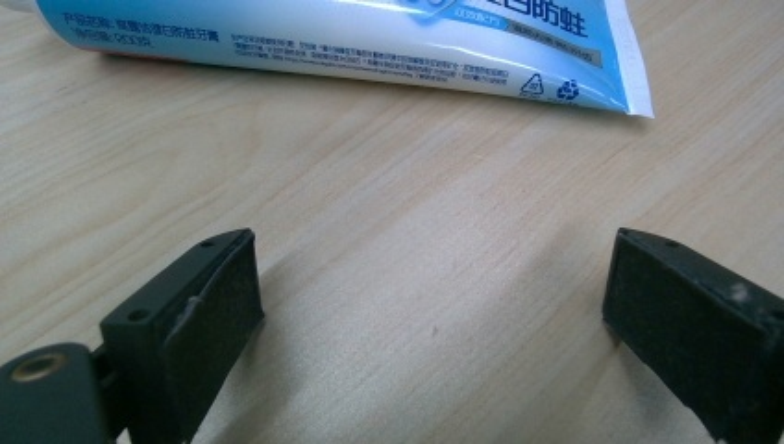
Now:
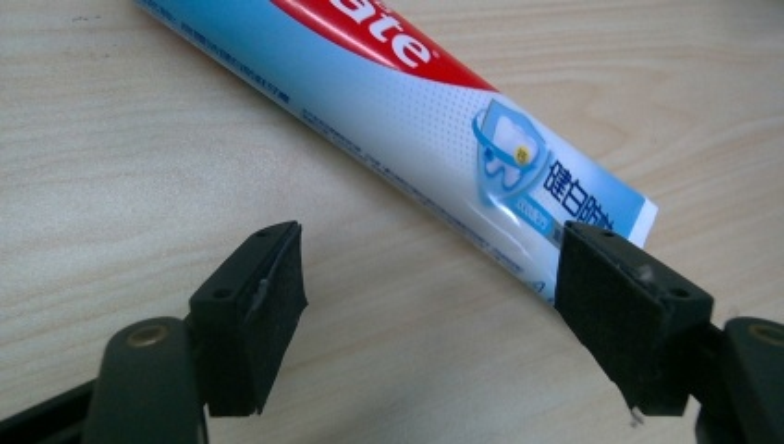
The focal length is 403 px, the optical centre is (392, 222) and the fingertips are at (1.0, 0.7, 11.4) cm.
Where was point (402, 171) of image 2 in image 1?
[336, 40]
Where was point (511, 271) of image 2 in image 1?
[499, 86]
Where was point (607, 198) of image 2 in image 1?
out of view
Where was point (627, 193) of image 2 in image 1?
out of view
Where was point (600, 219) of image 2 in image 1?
[558, 12]
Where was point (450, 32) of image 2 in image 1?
out of view
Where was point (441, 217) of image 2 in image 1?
[397, 68]
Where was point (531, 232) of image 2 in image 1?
[486, 31]
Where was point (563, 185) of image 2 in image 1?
out of view
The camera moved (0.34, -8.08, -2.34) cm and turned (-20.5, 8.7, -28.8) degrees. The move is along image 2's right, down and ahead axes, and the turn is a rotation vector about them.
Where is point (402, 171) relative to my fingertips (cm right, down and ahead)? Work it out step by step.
Same point in image 1: (336, 40)
Lens distortion: small
With the camera's turn undone = (336, 40) rotated by (20.5, -8.7, 28.8) degrees = (418, -202)
Disparity in y = -202 − 171 = -373 px
Pixels from centre = -202 − 222 = -424 px
Depth = (focal length × move down − pixels from centre × move ahead) / disparity = (403 × (-8.08) − (-424) × (-2.34)) / (-373) = (-3256.24 − 992.16) / (-373) = -4248.4 / (-373) = 11.4 cm
Right of the camera = (x − centre x) × depth / focal length = (402 − 392) × 11.4 / 403 = 0.3 cm
Down from the camera = (y − centre y) × depth / focal length = (171 − 222) × 11.4 / 403 = -1.4 cm
From the fingertips = (right, down, depth) − fingertips = (0.3, -1.4, 11.4) − (1.0, 0.7, 11.4) = (-0.7, -2.1, 0.0) cm
Is that point where the fingertips would close? no
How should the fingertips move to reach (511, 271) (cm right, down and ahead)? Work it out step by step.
Same point in image 1: (499, 86)
Lens distortion: small
With the camera's turn undone = (499, 86) rotated by (20.5, -8.7, 28.8) degrees = (548, -18)
Disparity in y = -18 − 271 = -289 px
Pixels from centre = -18 − 222 = -240 px
Depth = (focal length × move down − pixels from centre × move ahead) / disparity = (403 × (-8.08) − (-240) × (-2.34)) / (-289) = (-3256.24 − 561.6) / (-289) = -3817.84 / (-289) = 13.2 cm
Right of the camera = (x − centre x) × depth / focal length = (511 − 392) × 13.2 / 403 = 3.9 cm
Down from the camera = (y − centre y) × depth / focal length = (271 − 222) × 13.2 / 403 = 1.6 cm
From the fingertips = (right, down, depth) − fingertips = (3.9, 1.6, 13.2) − (1.0, 0.7, 11.4) = (2.9, 0.9, 1.8) cm
Is that point where the fingertips would close? no
